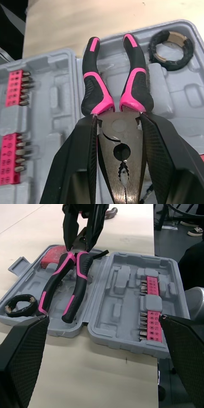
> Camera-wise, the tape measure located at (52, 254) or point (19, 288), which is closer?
point (19, 288)
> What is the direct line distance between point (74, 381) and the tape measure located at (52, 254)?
9.0 inches
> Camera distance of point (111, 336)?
7.3 inches
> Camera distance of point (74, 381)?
6.7 inches
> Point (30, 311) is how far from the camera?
8.3 inches
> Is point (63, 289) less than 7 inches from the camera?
no
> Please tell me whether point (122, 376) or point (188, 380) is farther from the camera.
point (122, 376)
